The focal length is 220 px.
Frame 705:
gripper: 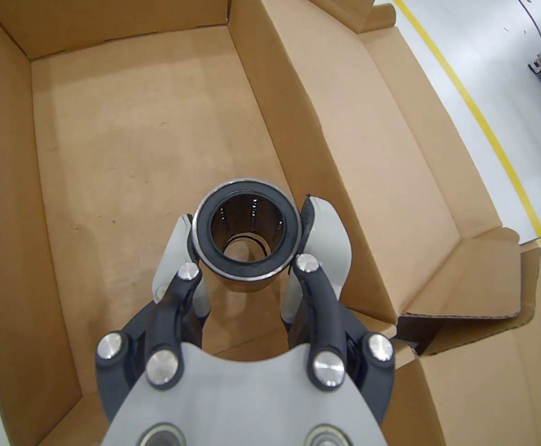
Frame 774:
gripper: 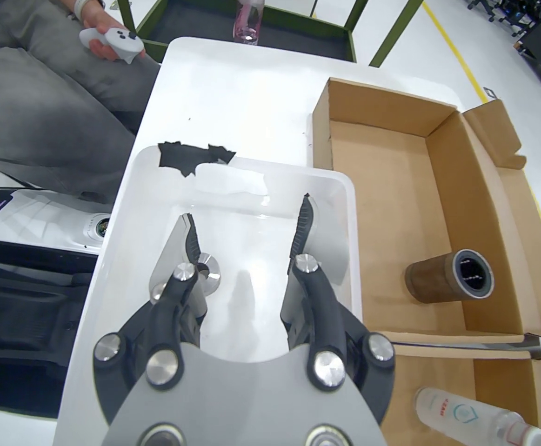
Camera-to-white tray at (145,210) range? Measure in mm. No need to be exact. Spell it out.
Two hundred twenty-one millimetres

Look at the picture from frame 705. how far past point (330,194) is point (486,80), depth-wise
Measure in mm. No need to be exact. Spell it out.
One thousand two hundred twenty-five millimetres

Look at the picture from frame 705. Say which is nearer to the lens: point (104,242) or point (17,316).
Point (17,316)

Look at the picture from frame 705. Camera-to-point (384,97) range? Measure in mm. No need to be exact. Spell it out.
Two hundred sixty-two millimetres

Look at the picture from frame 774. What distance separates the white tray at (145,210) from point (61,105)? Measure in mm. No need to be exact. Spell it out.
Three hundred twenty-five millimetres

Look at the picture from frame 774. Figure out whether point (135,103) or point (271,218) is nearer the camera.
Point (271,218)

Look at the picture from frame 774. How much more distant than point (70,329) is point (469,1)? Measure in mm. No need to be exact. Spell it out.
Two thousand two hundred millimetres

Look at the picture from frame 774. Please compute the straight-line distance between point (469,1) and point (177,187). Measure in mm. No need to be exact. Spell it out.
Four thousand seven hundred eighty-one millimetres

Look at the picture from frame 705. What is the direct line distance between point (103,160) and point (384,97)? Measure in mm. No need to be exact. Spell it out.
Three hundred nine millimetres

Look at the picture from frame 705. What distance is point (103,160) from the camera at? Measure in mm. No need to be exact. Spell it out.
One hundred seventy-seven millimetres

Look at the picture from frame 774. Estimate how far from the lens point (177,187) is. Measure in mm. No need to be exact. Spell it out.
Two hundred forty-five millimetres

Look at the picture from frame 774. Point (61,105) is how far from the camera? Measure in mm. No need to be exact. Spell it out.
Three hundred thirty-eight millimetres

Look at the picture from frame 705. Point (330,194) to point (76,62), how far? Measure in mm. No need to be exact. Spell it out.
Two hundred sixty-eight millimetres

